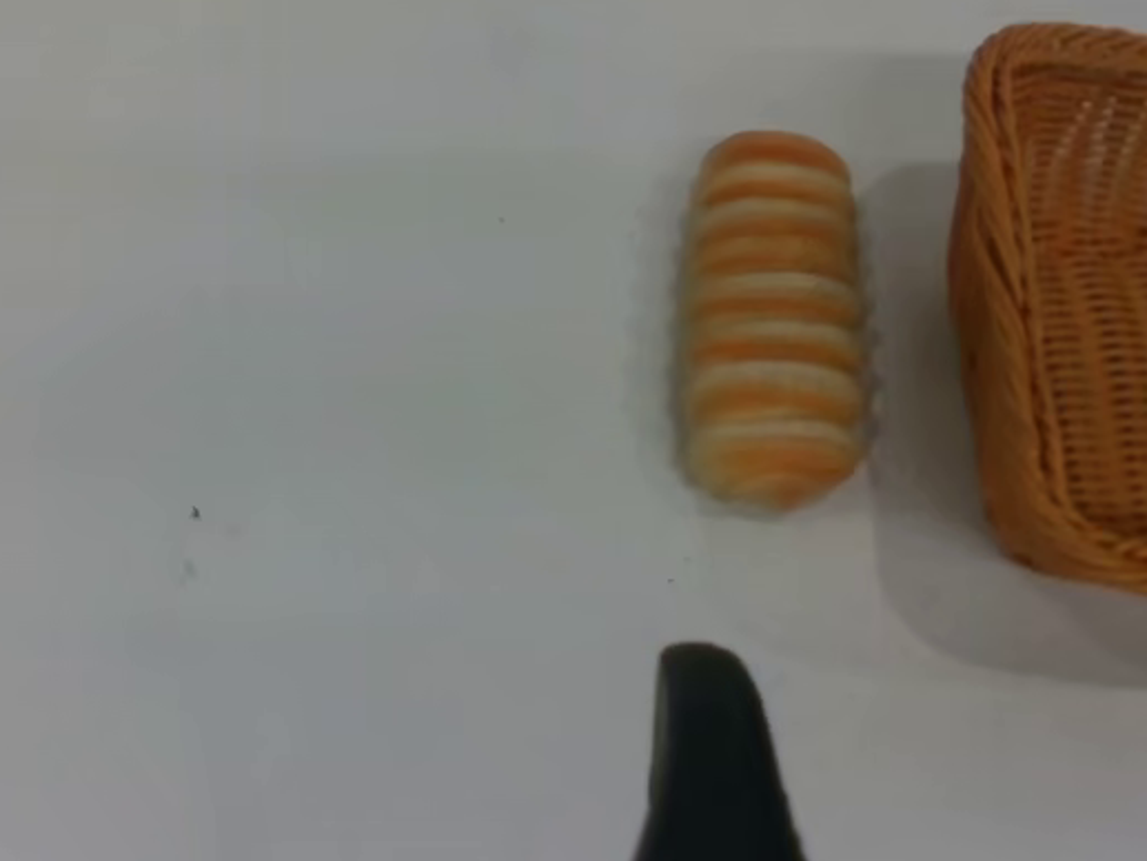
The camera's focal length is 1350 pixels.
Would a ruler show the bread as wider than 40 mm? Reply YES or NO. YES.
Could you tell me how far apart the basket @ [1074, 305] and the bread @ [773, 316] really are, in millimetres? Roughly is fine. Leave out the unit. 116
